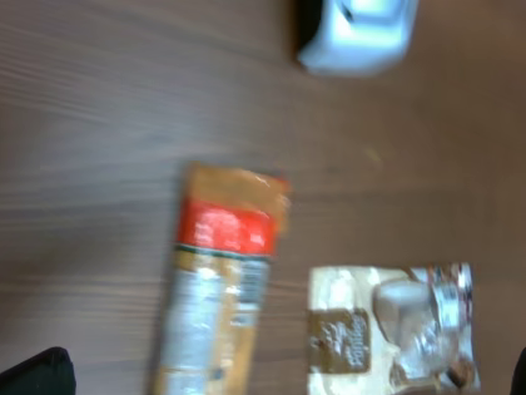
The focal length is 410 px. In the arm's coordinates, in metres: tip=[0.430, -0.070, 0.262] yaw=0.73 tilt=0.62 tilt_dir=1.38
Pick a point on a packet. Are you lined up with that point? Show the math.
Packet: at (390, 315)
Going straight down, the gripper lands at: (117, 238)
Gap right in the picture ≈ 0.293 m
Gap up in the picture ≈ -0.103 m
Picture right, in the arm's axes = (cos(yaw), sin(yaw)) = (cos(0.73), sin(0.73)) = (0.745, 0.667)
Picture up, in the arm's axes = (-sin(yaw), cos(yaw)) = (-0.667, 0.745)
Move = gap right × picture right + gap up × picture up = 0.293 × (0.745, 0.667) + (-0.103) × (-0.667, 0.745) = (0.287, 0.119) m
Target = tip + move = (0.430, -0.070) + (0.287, 0.119) = (0.717, 0.049) m
Length of the move = √(0.287² + 0.119²) = 0.311 m
Lined up (within 0.02 m)? 0.311 ≥ 0.02, so no
